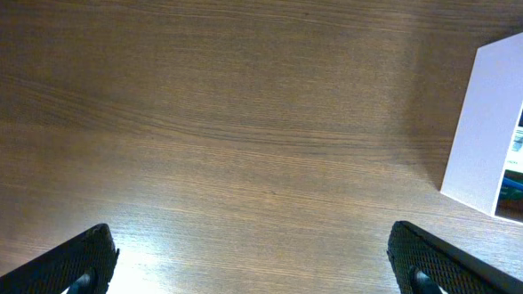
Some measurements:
| the box at <492, 167> left/right of gripper | right |
| the box at <492, 167> distance from viewpoint (mm) | 293 |
